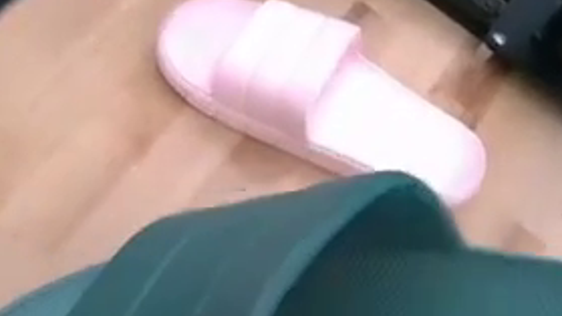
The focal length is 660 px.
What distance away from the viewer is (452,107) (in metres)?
0.567

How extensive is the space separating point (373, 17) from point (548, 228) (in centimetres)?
22.1

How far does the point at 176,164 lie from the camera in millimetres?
466

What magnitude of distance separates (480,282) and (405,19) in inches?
19.09

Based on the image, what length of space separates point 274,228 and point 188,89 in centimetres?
38.1

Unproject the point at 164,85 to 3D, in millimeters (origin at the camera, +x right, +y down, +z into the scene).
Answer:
(-89, -54, 492)

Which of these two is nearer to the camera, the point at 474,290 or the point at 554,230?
the point at 474,290

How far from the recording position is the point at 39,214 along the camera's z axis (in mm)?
417

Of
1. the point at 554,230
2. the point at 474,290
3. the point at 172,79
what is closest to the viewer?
the point at 474,290

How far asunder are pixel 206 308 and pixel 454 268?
2.39 inches

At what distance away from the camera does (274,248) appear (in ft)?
0.333

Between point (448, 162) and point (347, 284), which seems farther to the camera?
point (448, 162)

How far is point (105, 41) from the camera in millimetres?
494

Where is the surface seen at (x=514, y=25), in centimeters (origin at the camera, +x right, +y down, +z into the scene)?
(18.8, -10.7, 59.2)

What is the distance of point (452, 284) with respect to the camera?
13.8cm

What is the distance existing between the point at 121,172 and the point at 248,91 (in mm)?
104

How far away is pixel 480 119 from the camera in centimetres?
57.0

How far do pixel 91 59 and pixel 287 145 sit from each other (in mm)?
158

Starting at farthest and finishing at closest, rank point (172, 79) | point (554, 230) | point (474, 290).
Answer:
point (554, 230)
point (172, 79)
point (474, 290)

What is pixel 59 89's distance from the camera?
0.463 meters

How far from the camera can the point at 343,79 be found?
0.495m

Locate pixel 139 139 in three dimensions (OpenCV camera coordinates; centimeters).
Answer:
(-10.2, -1.3, 46.5)
